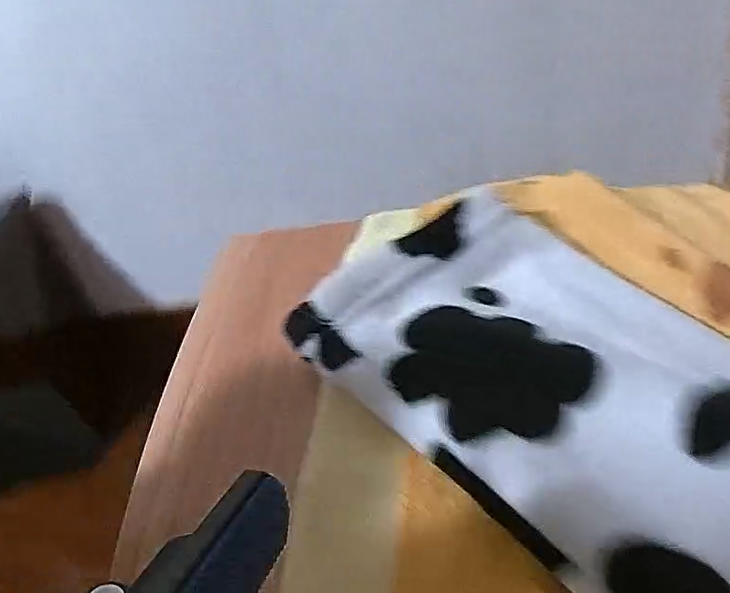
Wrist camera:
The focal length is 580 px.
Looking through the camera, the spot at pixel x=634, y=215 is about 27.0 cm away.
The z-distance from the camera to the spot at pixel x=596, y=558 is 15.5 cm.
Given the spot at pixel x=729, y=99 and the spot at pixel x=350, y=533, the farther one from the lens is the spot at pixel x=729, y=99.
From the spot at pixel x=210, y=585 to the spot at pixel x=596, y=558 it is 12.4 cm.
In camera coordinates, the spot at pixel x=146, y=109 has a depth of 94.3 cm.
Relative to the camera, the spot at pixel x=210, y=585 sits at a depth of 8.4 cm.
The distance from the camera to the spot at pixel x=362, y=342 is 25.5 cm.
